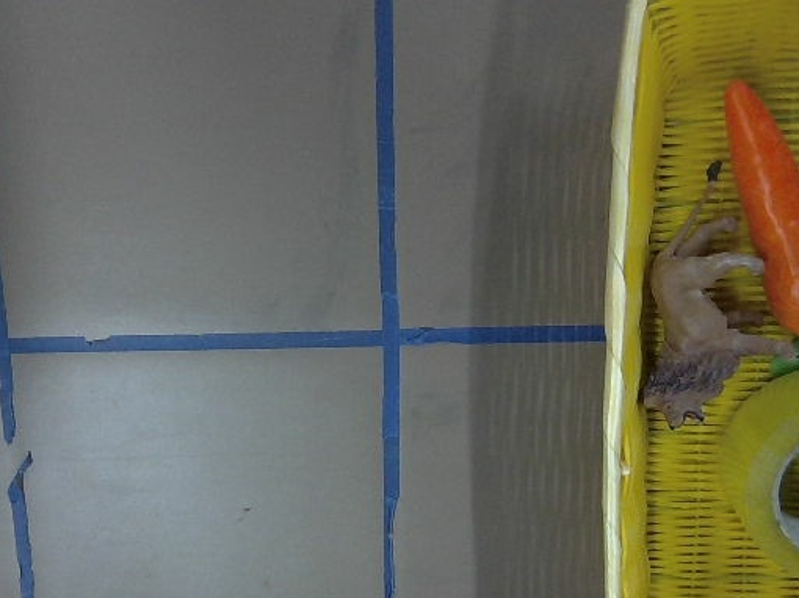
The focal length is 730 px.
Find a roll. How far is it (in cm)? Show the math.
Position in the image: (787, 415)
Endpoints: (779, 378), (779, 564)
Apparent size = 564 - 378 = 186 px
True size ≈ 10.2 cm
Depth = focal length × true size / apparent size = 730 × 10.2 / 186 = 40.0 cm
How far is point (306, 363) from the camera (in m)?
0.45
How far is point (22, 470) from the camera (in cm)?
47.9
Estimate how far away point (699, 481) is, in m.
0.43
